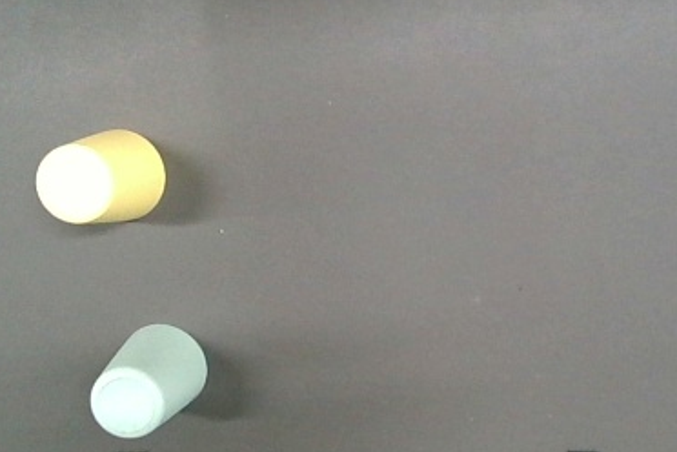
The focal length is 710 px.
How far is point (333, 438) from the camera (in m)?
0.62
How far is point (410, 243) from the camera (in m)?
0.59
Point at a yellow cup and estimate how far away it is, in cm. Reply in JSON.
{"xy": [101, 179], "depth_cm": 50.3}
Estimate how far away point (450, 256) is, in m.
0.59
